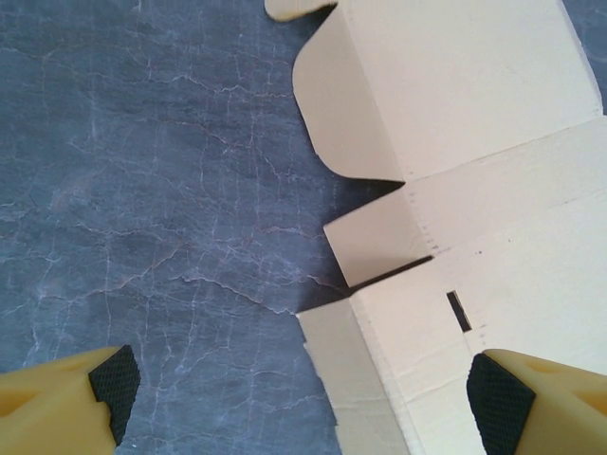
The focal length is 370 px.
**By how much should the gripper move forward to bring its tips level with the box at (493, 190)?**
I'd say 0.114 m.

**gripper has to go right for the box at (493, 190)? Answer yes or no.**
yes

